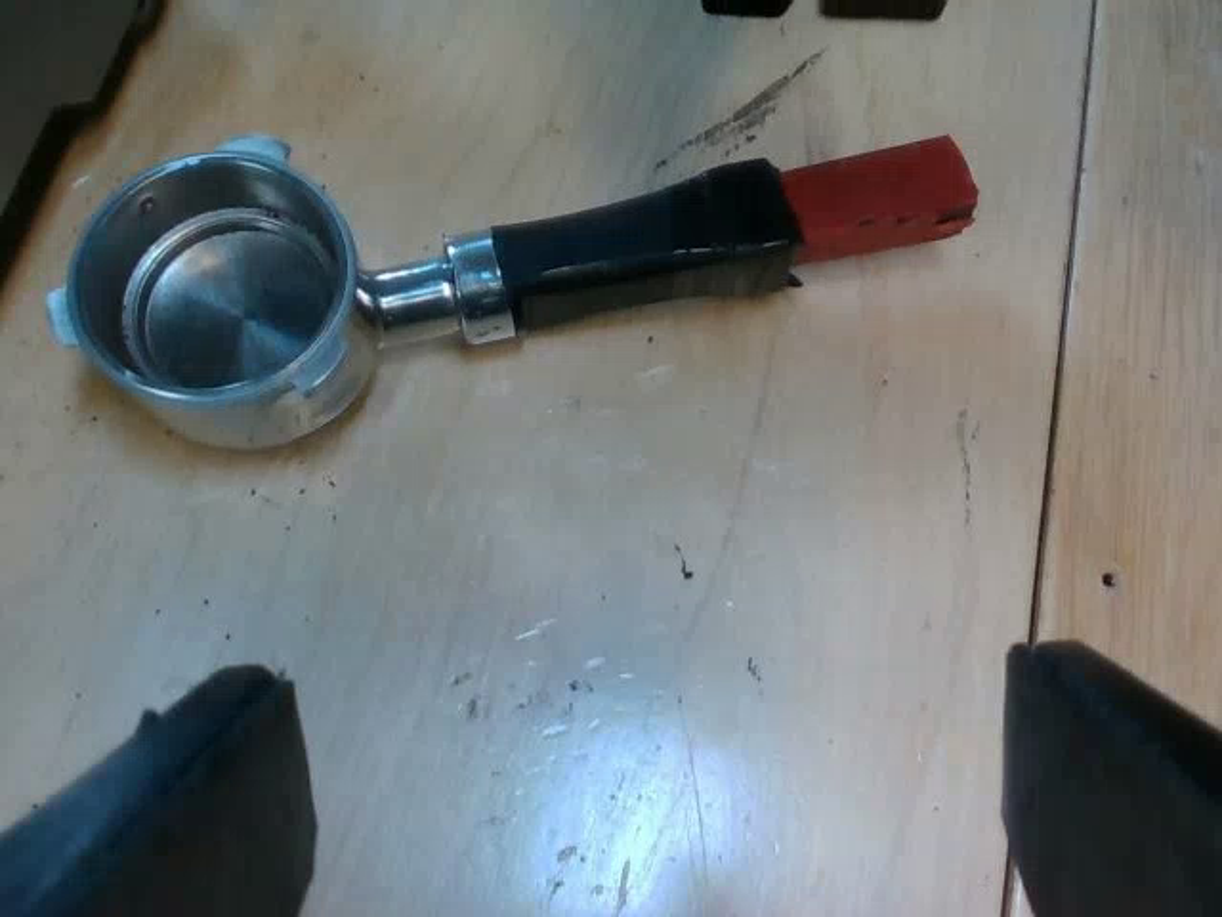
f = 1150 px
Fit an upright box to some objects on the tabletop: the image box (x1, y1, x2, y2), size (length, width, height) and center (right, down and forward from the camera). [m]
1. metal espresso portafilter: [48, 136, 976, 449], [0.207, 0.080, 0.041], [-0.020, -0.060, 0.279] m
2. black plastic part: [493, 160, 802, 331], [0.070, 0.026, 0.027], [0.007, -0.048, 0.284] m

